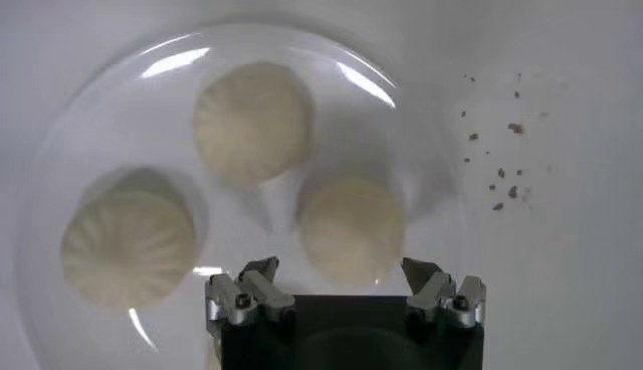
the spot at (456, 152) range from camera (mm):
285
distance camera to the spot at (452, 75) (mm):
286
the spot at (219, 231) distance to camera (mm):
253
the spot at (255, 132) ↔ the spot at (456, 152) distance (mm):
169
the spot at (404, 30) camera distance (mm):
281
